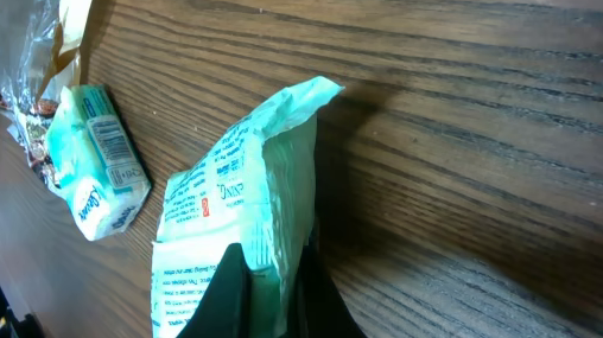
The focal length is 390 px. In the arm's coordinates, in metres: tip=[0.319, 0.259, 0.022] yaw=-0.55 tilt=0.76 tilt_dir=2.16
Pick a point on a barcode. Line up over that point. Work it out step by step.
Barcode: at (106, 128)
Going straight down, the gripper lands at: (354, 226)
Offset right in the picture: about -0.151 m
Offset up in the picture: about 0.017 m
Picture right, in the arm's axes = (cos(yaw), sin(yaw)) = (cos(-0.55), sin(-0.55)) = (0.853, -0.523)
Picture up, in the arm's axes = (-sin(yaw), cos(yaw)) = (0.523, 0.853)
Move = offset right * picture right + offset up * picture up = -0.151 * (0.853, -0.523) + 0.017 * (0.523, 0.853) = (-0.120, 0.093) m
Goal = tip + move = (0.319, 0.259) + (-0.120, 0.093) = (0.199, 0.352) m
Length of the move = sqrt((-0.120)^2 + 0.093^2) = 0.152 m
Lined up before the move (within 0.02 m)? 0.152 >= 0.02, so no
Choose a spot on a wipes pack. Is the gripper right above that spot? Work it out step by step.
Wipes pack: at (101, 176)
Going straight down, the gripper lands at: (354, 226)
Offset right in the picture: about -0.134 m
Offset up in the picture: about -0.005 m, after correcting for the viewing angle (in raw pixels, the point is above the landing spot)
Picture right, in the arm's axes = (cos(yaw), sin(yaw)) = (cos(-0.55), sin(-0.55)) = (0.853, -0.523)
Picture up, in the arm's axes = (-sin(yaw), cos(yaw)) = (0.523, 0.853)
Move = offset right * picture right + offset up * picture up = -0.134 * (0.853, -0.523) + (-0.005) * (0.523, 0.853) = (-0.117, 0.066) m
Goal = tip + move = (0.319, 0.259) + (-0.117, 0.066) = (0.202, 0.325) m
Length of the move = sqrt((-0.117)^2 + 0.066^2) = 0.134 m
Lined up (within 0.02 m)? 0.134 >= 0.02, so no
